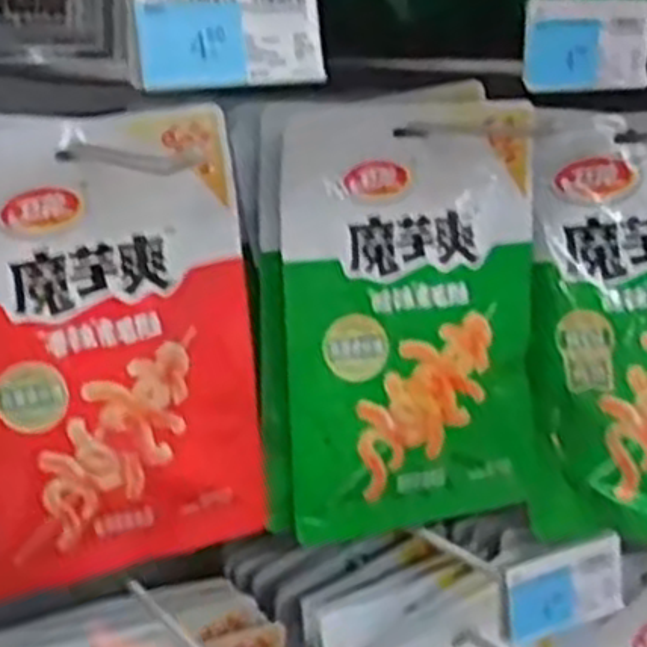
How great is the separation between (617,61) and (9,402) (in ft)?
1.166

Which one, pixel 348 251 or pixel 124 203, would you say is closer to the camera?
pixel 124 203

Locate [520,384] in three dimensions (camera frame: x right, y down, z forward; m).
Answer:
(0.131, 0.039, 0.712)

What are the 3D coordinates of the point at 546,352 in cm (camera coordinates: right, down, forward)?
(14.6, 1.8, 70.5)

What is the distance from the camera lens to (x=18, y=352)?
54.8cm

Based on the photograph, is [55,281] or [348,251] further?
[348,251]

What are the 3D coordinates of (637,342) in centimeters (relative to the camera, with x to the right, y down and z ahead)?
(20.0, 1.1, 68.6)

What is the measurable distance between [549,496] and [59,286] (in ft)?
1.184

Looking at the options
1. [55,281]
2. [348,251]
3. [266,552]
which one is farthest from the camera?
[266,552]

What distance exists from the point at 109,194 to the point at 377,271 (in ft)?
0.548

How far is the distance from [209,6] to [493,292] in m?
0.332

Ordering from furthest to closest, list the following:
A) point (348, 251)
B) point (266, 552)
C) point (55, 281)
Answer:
1. point (266, 552)
2. point (348, 251)
3. point (55, 281)

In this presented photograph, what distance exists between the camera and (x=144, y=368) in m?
0.578

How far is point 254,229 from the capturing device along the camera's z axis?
623 mm

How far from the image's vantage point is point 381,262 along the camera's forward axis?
62.2 cm

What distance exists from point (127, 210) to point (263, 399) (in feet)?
0.480

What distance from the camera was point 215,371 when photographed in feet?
1.975

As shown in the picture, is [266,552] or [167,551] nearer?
[167,551]

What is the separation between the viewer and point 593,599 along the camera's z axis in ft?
1.929

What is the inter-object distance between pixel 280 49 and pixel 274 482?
1.006 feet

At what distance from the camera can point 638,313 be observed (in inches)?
27.15

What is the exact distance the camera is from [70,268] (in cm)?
54.8

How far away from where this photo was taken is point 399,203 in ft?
2.052
